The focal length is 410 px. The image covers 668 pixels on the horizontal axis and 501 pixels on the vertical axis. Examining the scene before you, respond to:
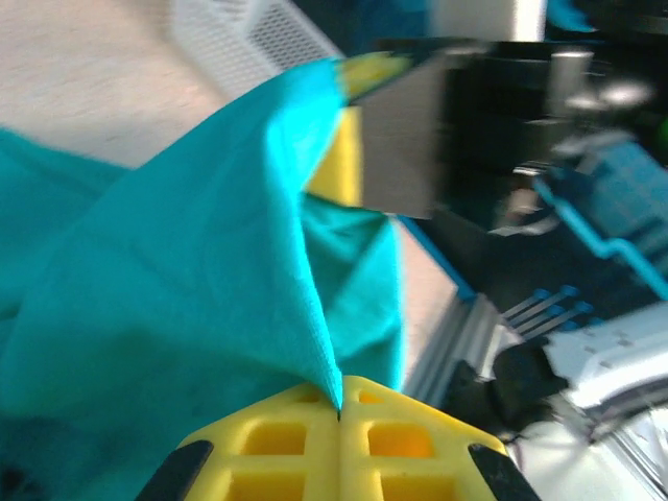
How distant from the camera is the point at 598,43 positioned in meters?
0.182

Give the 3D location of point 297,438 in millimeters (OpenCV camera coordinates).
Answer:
(-6, 34, 72)

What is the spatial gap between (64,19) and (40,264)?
36.9 centimetres

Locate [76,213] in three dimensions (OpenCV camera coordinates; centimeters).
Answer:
(-22.0, -3.1, 34.5)

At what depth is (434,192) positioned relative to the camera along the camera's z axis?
0.161 m

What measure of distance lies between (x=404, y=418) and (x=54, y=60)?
0.543 meters

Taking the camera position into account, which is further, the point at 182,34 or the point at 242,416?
the point at 182,34

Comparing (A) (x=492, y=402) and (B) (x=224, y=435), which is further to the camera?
(A) (x=492, y=402)

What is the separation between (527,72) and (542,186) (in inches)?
23.25

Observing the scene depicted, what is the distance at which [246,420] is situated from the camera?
71mm

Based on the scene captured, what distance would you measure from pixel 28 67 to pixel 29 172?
6.11 inches

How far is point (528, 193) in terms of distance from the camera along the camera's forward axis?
0.154m

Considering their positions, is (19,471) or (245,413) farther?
(19,471)

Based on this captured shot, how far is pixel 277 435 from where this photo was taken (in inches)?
2.84

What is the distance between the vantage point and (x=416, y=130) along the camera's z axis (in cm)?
14.4

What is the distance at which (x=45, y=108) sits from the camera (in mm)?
396

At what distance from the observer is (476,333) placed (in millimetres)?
665

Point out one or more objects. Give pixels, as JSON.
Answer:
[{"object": "t-shirt", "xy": [188, 292]}]
